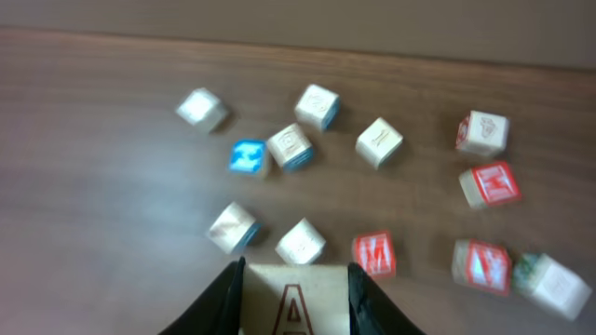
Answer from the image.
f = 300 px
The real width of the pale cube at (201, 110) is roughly 0.041 m.
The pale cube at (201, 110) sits 0.317 m from the camera.
